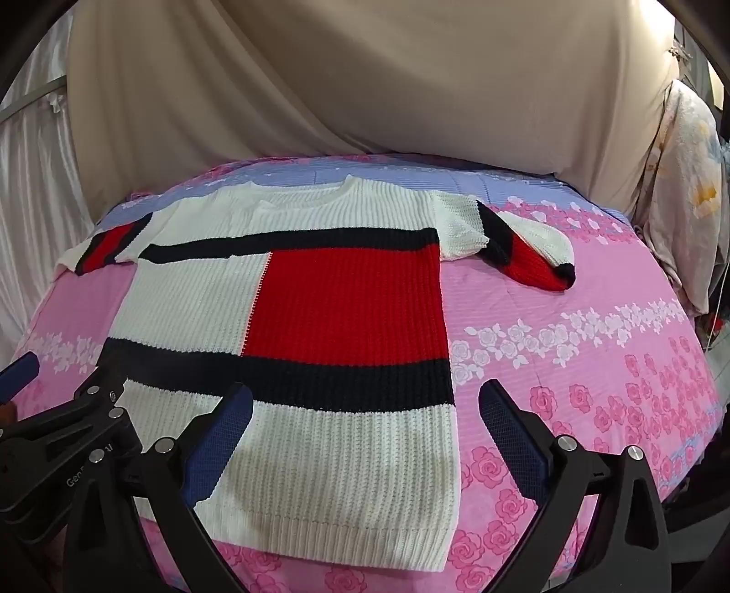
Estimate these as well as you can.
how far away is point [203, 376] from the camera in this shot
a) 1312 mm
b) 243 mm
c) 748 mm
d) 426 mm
b)
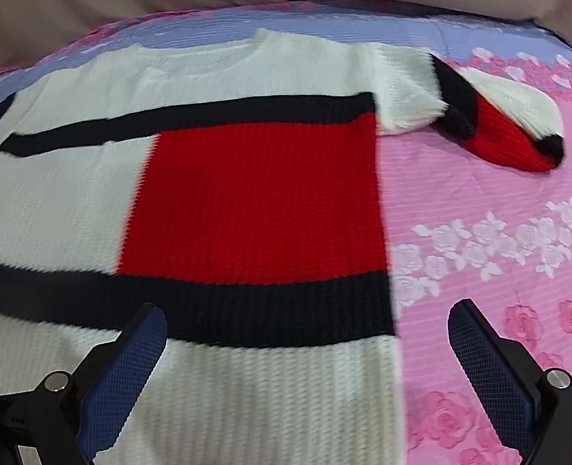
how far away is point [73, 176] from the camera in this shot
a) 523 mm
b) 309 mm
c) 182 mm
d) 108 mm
b)
